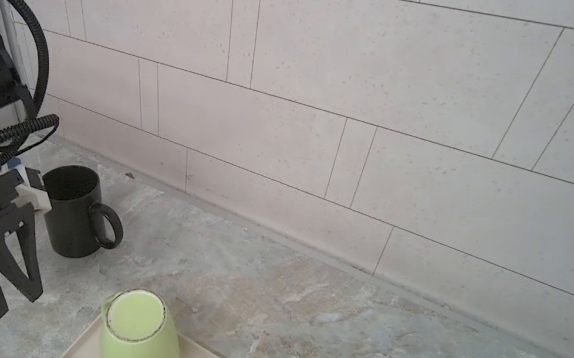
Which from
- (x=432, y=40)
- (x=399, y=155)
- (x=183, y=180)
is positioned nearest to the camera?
(x=432, y=40)

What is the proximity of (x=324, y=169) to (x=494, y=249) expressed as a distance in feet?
0.73

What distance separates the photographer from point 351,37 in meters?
0.49

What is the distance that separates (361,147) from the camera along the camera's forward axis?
54.5 cm

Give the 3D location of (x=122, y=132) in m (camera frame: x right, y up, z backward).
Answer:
(-0.308, 0.080, -0.687)

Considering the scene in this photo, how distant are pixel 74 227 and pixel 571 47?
577 mm

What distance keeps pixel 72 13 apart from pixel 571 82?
667mm

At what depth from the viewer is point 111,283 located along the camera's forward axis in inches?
19.62

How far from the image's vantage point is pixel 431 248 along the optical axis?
22.86 inches

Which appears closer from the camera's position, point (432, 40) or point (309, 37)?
point (432, 40)

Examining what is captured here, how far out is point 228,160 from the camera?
0.62m

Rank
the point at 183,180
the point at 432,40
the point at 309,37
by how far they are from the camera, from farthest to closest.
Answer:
1. the point at 183,180
2. the point at 309,37
3. the point at 432,40

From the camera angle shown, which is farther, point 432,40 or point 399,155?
point 399,155

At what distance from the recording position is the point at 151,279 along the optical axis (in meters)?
0.52

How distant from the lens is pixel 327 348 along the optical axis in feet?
1.63

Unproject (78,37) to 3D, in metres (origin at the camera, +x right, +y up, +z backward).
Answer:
(-0.362, 0.230, -0.629)

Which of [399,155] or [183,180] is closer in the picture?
[399,155]

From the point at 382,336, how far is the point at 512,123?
270 mm

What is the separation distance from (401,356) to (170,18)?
516 mm

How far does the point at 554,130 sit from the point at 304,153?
265mm

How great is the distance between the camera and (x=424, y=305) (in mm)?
585

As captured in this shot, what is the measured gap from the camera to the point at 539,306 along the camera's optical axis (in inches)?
22.44

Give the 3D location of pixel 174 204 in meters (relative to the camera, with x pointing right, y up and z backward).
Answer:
(-0.195, -0.042, -0.646)
